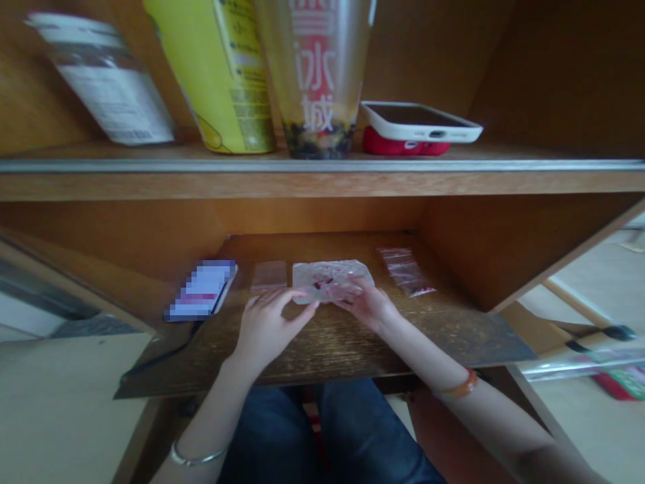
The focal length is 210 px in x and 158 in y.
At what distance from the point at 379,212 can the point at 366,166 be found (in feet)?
1.510

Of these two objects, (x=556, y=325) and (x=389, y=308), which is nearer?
(x=389, y=308)

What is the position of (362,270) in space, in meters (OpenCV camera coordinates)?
(0.094, 0.087, 0.491)

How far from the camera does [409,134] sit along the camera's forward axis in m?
0.150

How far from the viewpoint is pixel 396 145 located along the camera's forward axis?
0.670 ft

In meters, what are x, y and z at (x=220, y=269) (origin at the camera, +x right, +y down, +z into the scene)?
(-0.208, 0.075, 0.456)

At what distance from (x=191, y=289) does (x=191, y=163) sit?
0.367 meters

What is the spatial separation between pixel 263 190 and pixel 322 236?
0.471 m

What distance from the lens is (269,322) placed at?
261 millimetres

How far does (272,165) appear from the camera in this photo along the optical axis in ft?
0.511

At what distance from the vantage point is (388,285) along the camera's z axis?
45.1 cm

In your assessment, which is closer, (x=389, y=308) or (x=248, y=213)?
(x=389, y=308)

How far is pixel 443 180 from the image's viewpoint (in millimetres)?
160

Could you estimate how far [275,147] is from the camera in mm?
213

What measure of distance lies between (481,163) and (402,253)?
14.74 inches

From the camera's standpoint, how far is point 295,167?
15.6 centimetres

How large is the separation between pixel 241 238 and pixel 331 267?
0.973 ft

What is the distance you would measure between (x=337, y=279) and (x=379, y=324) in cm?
17.7

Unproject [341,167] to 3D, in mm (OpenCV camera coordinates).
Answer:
(14, -73, 158)

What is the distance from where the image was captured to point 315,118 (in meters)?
0.156
